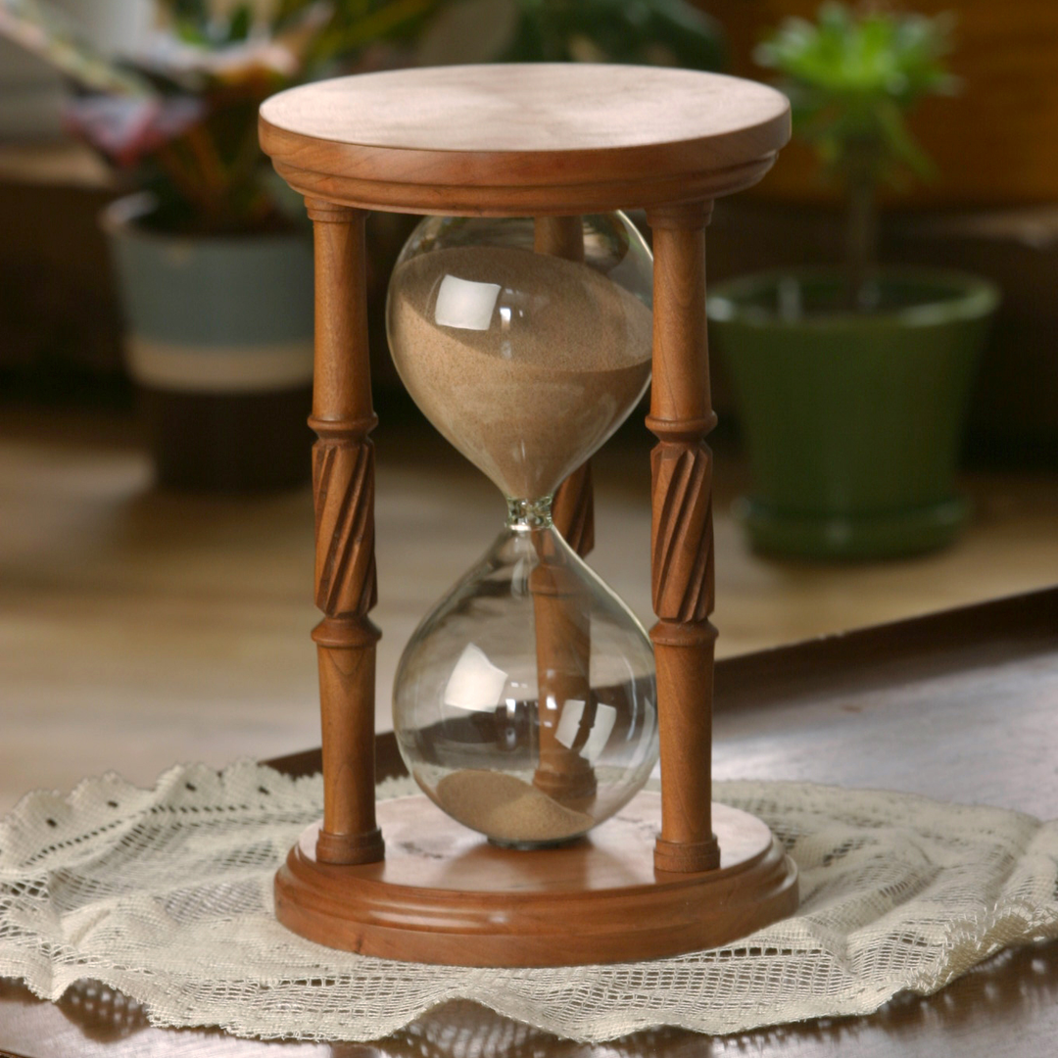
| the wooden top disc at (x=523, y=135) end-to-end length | 0.13 m |
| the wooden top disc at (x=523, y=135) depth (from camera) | 0.71 m |
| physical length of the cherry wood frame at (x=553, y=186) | 0.23 m |
